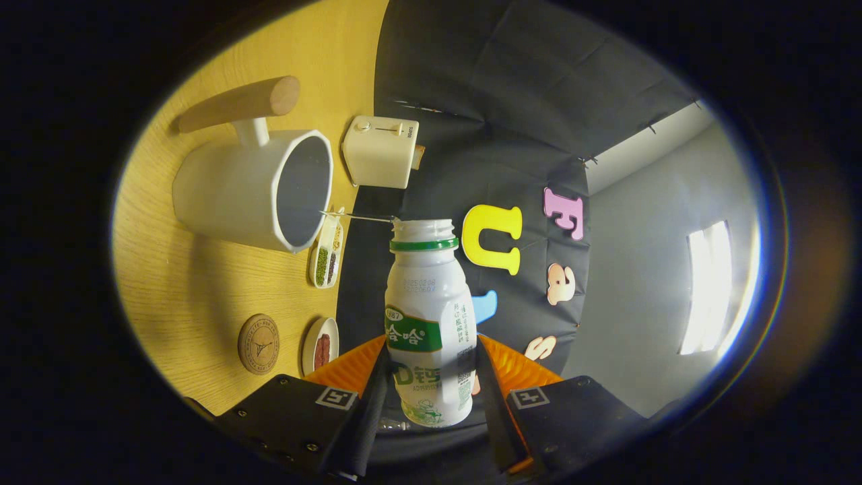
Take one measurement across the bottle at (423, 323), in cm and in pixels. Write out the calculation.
True size: about 4.9 cm
Edges: (384, 323), (475, 323)
Size in pixels = 475 - 384 = 91 px
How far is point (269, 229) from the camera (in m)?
0.081
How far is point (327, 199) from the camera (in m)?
0.160
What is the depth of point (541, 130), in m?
1.006
